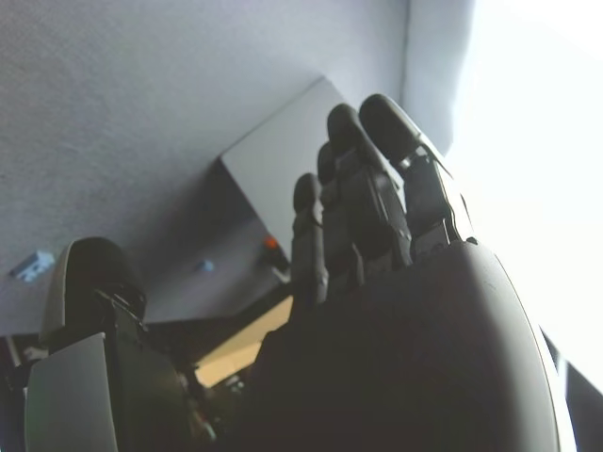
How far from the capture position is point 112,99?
0.725 ft

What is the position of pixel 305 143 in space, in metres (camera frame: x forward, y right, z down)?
(0.320, -0.017, -0.100)

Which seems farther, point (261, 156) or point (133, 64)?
point (261, 156)

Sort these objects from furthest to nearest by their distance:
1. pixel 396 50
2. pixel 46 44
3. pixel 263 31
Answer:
pixel 396 50
pixel 263 31
pixel 46 44

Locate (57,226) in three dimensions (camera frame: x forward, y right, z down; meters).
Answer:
(0.283, -0.245, -0.013)

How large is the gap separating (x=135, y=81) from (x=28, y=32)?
0.209 feet

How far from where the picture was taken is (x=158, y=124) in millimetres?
261

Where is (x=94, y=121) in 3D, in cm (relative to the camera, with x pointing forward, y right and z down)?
(22.6, -16.8, -8.8)

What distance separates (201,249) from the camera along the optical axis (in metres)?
0.483

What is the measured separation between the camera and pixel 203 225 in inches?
16.98

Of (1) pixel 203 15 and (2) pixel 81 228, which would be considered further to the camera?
(2) pixel 81 228

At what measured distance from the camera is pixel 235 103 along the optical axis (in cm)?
29.0

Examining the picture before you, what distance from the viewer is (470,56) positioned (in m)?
0.304

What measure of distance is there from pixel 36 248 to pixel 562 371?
78.1cm

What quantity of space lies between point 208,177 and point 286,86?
13.3cm

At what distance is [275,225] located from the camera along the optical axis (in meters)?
0.304

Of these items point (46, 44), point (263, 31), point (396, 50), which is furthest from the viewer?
point (396, 50)

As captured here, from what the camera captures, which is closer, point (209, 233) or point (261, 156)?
point (261, 156)

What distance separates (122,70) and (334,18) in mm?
182

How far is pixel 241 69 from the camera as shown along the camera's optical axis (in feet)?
0.868

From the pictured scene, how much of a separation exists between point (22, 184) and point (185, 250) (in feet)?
0.774

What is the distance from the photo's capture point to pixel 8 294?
312mm

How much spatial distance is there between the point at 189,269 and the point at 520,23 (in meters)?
0.522
